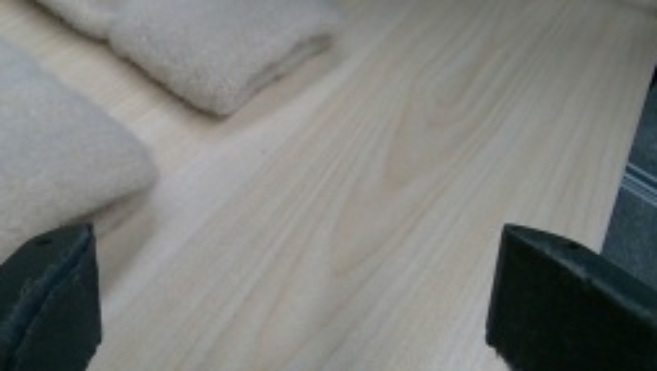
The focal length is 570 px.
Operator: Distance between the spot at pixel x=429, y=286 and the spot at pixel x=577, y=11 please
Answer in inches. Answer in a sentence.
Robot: A straight line from the spot at pixel x=429, y=286 to the spot at pixel x=577, y=11 would be 7.9 inches long.
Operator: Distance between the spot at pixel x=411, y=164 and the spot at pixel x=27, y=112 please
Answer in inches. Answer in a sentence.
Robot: A straight line from the spot at pixel x=411, y=164 to the spot at pixel x=27, y=112 would be 4.8 inches long.
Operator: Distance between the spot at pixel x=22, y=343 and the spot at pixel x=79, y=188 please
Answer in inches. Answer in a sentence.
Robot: A straight line from the spot at pixel x=22, y=343 to the spot at pixel x=79, y=188 would be 2.8 inches long.
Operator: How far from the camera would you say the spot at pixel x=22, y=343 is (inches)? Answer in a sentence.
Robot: The spot at pixel x=22, y=343 has a depth from the camera of 2.4 inches.
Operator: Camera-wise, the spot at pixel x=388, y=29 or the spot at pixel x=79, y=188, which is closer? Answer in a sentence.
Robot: Comparing how far the spot at pixel x=388, y=29 and the spot at pixel x=79, y=188 are from the camera, the nearer is the spot at pixel x=79, y=188.
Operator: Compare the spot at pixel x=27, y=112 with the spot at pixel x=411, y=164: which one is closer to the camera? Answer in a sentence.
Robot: Comparing the spot at pixel x=27, y=112 with the spot at pixel x=411, y=164, the nearer to the camera is the spot at pixel x=27, y=112.
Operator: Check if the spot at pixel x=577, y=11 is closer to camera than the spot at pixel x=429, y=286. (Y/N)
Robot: N
